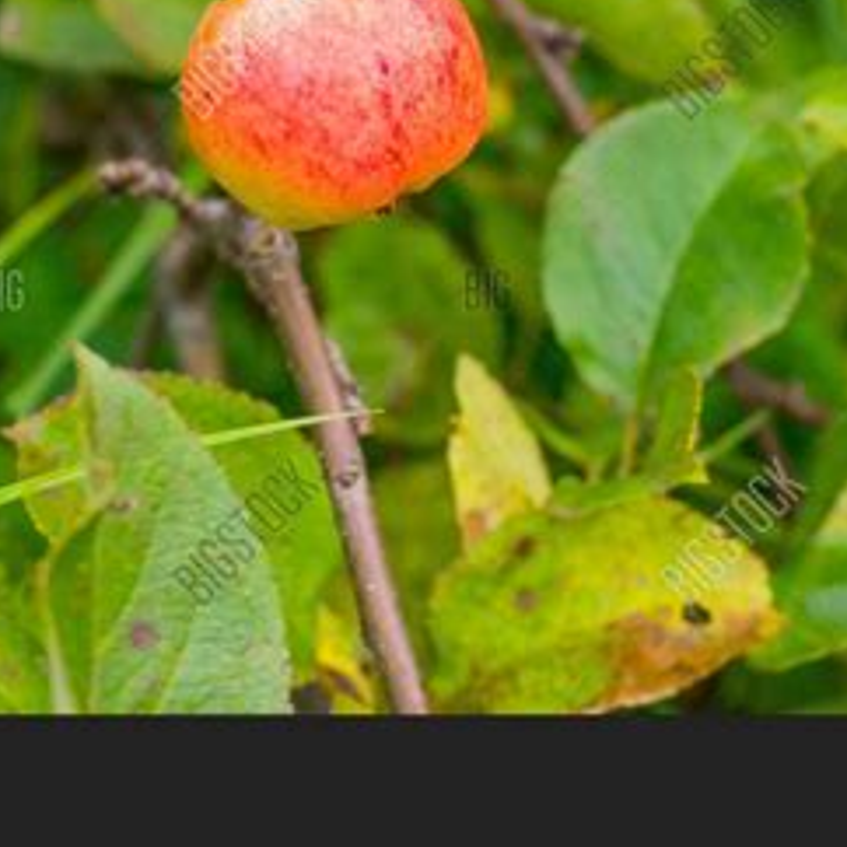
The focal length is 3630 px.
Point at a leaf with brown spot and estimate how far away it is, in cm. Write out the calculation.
Location: (596, 610)
Edge pixels: (435, 642), (764, 579)
Size in the image = sqrt((764 - 435)^2 + (642 - 579)^2) = 335 px
True size ≈ 6.3 cm
Depth = focal length * true size / size in the image = 3630 * 6.3 / 335 = 68.3 cm
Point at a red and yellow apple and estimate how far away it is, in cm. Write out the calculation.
Location: (334, 85)
Edge pixels: (194, 145), (470, 26)
Size in the image = sqrt((470 - 194)^2 + (145 - 26)^2) = 301 px
True size ≈ 4.8 cm
Depth = focal length * true size / size in the image = 3630 * 4.8 / 301 = 57.9 cm
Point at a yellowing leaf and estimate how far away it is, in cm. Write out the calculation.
Location: (491, 456)
Edge pixels: (470, 358), (498, 526)
Size in the image = sqrt((498 - 470)^2 + (526 - 358)^2) = 170 px
True size ≈ 3.4 cm
Depth = focal length * true size / size in the image = 3630 * 3.4 / 170 = 72.6 cm
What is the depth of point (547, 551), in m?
0.69
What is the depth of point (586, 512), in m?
0.68
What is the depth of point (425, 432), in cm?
85.2
